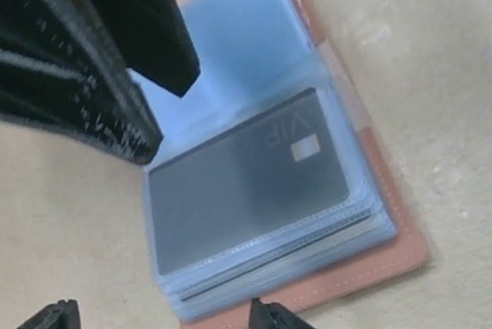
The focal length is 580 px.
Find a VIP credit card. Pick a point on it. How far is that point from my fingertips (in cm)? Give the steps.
Where the fingertips would meet: pixel (165, 290), depth ~ 14.8 cm
VIP credit card: pixel (258, 179), depth ~ 23.1 cm
Forward = object depth - fingertip depth = 23.1 - 14.8 = 8.3 cm
Right of the fingertips ~ 3.6 cm
Down from the fingertips ~ -3.0 cm
Distance = sqrt(forward**2 + right**2 + down**2) = sqrt(8.3**2 + 3.6**2 + (-3.0)**2) = 9.5 cm
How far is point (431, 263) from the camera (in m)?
0.208
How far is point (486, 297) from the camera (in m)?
0.196
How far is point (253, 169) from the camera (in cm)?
23.4
